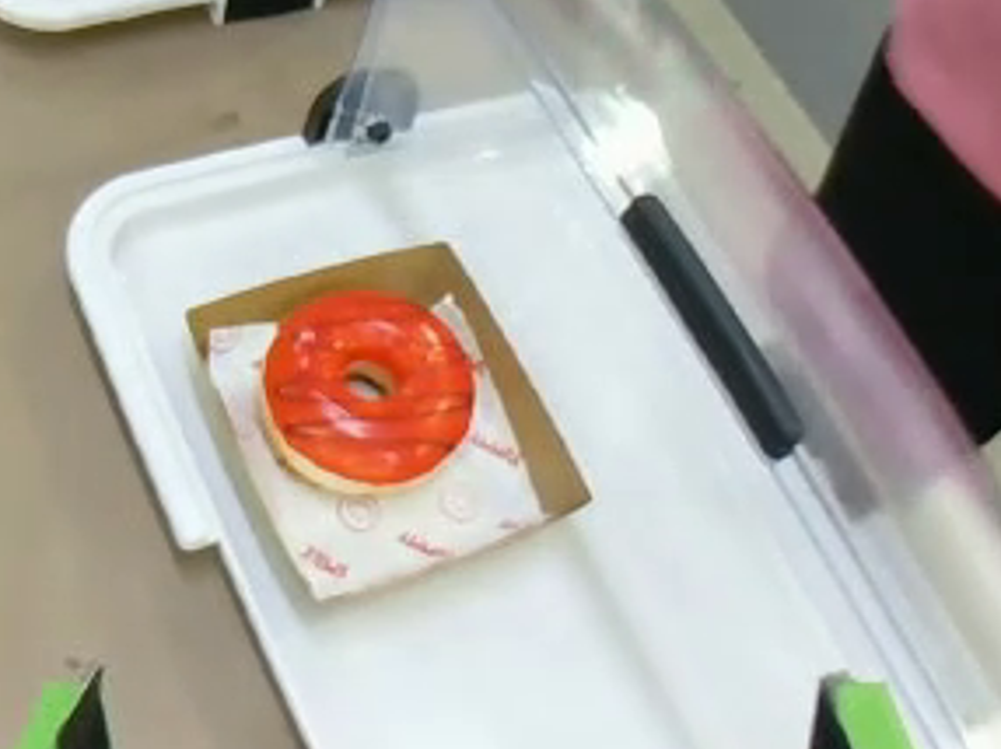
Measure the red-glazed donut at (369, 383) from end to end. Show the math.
Physical size ≈ 8.8 cm
Edges: (264, 392), (474, 392)
Apparent size = 474 - 264 = 210 px
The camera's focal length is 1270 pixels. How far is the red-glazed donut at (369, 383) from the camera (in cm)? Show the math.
Depth = focal length × physical size / apparent size = 1270 × 8.8 / 210 = 53.2 cm
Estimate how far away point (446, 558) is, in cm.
51.2
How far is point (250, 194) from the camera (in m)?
0.581
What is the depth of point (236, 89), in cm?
64.1
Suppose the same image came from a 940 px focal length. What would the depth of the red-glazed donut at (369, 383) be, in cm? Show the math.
Depth = focal length × physical size / apparent size = 940 × 8.8 / 210 = 39.4 cm
